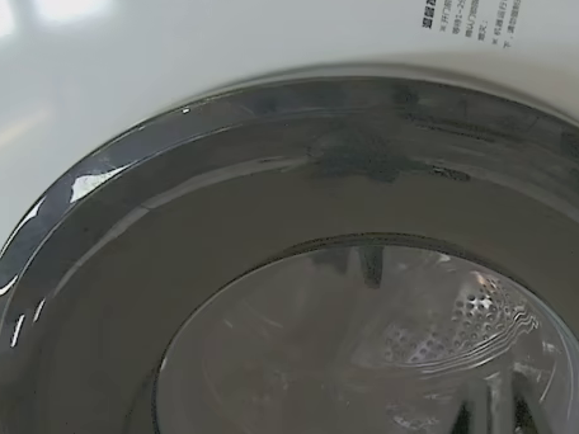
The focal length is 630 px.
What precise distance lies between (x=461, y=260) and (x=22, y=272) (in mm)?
212

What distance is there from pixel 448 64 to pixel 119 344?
0.230 m

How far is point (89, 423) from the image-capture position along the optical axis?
0.401 meters

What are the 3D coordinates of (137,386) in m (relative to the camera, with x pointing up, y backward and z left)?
(-0.099, -0.391, 0.085)

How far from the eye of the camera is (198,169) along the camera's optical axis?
300 millimetres

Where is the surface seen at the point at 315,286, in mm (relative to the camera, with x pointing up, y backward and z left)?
(-39, -355, -14)

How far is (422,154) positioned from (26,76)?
0.187 m

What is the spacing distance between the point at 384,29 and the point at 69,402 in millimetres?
271

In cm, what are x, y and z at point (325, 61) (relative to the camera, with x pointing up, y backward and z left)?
(7.1, -30.3, -1.8)

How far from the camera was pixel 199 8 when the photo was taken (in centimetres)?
30.4

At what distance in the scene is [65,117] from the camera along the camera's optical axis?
342 millimetres

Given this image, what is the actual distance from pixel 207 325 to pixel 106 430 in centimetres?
9.4

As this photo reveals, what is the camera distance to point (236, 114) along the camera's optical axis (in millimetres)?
280

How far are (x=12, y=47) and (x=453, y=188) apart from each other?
0.208 m

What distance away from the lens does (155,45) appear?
1.038ft

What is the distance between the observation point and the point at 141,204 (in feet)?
1.037

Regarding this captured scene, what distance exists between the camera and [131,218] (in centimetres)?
32.2

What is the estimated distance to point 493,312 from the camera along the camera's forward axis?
13.41 inches
